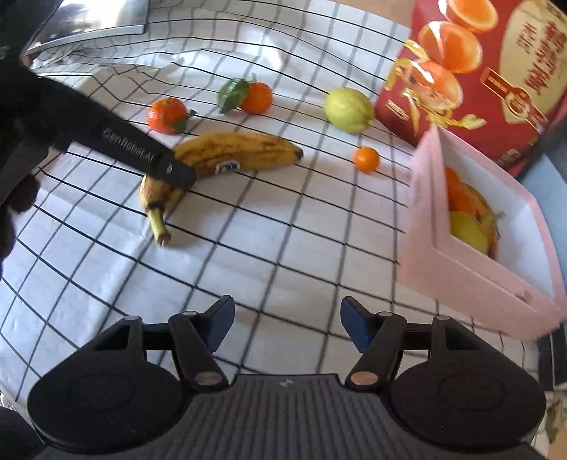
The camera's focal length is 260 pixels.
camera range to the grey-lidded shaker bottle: grey-lidded shaker bottle not visible
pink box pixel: (471,262)
